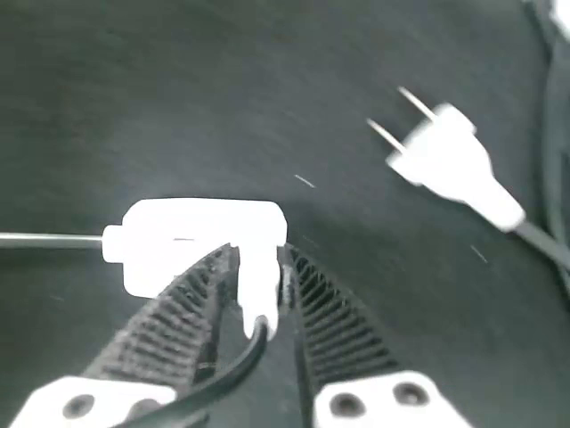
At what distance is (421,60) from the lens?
0.124 m

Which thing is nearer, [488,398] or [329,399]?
[329,399]

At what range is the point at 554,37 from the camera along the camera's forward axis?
12.0cm

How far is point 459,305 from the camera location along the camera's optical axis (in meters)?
0.146

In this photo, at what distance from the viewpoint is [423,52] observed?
12.4 cm

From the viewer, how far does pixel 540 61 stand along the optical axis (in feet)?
0.403

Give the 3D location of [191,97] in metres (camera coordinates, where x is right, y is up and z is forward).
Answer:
(-0.029, 0.036, 0.131)

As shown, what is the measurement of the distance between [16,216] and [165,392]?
0.105 meters

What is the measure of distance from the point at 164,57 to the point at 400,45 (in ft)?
0.240

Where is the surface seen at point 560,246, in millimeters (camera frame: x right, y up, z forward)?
(94, -13, 136)

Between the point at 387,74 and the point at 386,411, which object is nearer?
the point at 386,411

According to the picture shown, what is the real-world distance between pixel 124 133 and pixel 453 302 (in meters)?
0.129

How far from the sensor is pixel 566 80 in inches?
4.82

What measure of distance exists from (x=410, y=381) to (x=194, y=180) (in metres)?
0.091

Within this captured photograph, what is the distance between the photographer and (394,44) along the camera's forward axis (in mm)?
124

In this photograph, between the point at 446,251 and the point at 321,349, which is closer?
the point at 321,349

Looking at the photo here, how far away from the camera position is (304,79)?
0.128 m
